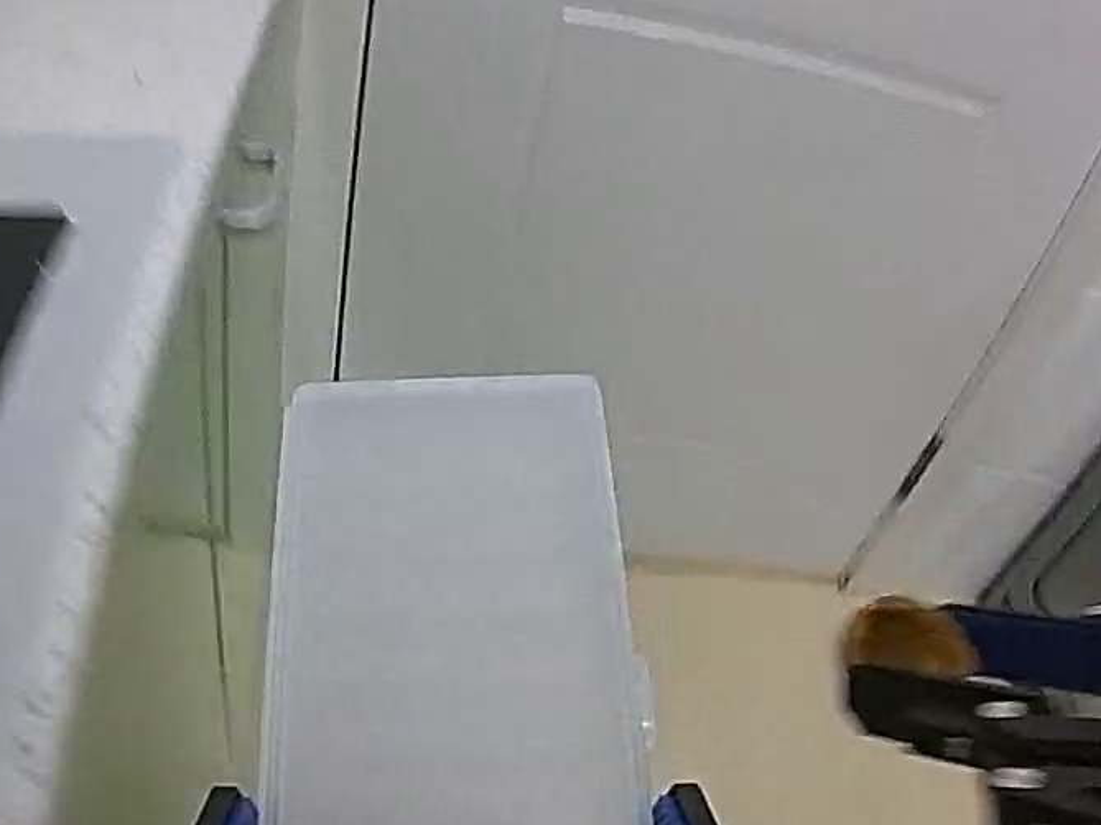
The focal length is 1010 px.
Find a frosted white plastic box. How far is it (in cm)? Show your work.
Position in the image: (448, 718)
Endpoints: (261, 760), (649, 749)
Size in pixels = sqrt((649 - 261)**2 + (760 - 749)**2) = 388 px
Actual size ~ 4.9 cm
Distance = focal length * actual size / size in pixels = 1010 * 4.9 / 388 = 12.8 cm
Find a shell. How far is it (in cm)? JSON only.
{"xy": [902, 638], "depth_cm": 23.9}
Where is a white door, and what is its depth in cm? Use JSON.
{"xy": [779, 43], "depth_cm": 73.1}
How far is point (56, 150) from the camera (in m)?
0.33
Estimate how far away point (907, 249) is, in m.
0.89
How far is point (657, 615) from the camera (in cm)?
128.6
